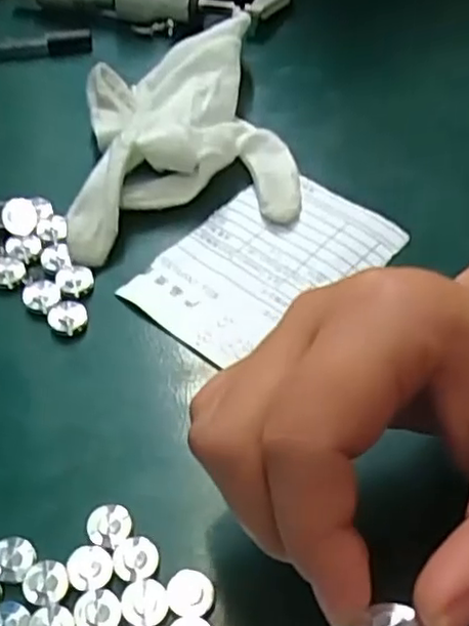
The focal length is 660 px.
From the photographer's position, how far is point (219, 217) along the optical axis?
0.311 metres

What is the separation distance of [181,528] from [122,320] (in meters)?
0.098

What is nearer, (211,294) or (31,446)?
(31,446)

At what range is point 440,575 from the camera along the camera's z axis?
0.428 ft

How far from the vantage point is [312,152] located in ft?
1.114

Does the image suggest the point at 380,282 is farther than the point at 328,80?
No

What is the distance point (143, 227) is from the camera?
1.015 ft

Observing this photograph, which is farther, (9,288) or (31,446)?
(9,288)

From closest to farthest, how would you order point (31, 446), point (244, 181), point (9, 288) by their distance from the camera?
point (31, 446) → point (9, 288) → point (244, 181)

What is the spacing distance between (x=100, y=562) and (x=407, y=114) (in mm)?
268

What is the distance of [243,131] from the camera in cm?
32.6

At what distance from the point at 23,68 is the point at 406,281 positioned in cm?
31.6

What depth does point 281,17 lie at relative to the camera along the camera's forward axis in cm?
40.6

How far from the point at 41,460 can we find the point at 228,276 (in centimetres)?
11.1

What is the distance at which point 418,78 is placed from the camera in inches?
14.95

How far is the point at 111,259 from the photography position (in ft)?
0.972

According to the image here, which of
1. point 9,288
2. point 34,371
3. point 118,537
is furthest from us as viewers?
point 9,288

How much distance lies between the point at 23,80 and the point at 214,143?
0.145 metres

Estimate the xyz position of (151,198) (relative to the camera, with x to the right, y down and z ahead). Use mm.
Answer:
(-38, -48, 310)

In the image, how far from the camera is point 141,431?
0.784 feet

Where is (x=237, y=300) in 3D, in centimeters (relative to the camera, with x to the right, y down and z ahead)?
(0.0, -0.4, 28.0)

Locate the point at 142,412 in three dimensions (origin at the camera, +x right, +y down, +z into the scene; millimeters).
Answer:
(-35, 37, 245)

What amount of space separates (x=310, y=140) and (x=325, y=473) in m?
0.242
